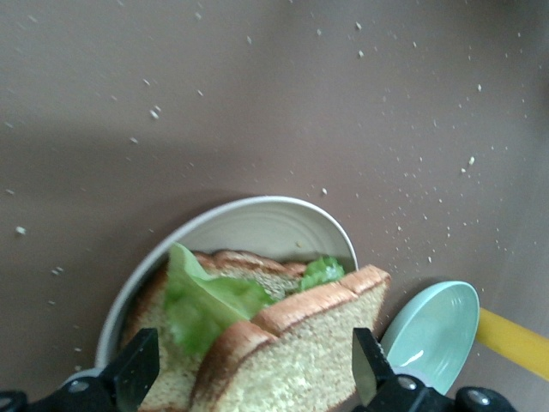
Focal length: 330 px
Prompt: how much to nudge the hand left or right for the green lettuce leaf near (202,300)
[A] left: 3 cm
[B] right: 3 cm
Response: [A]

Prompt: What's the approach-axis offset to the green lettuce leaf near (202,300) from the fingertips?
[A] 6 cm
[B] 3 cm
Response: [B]

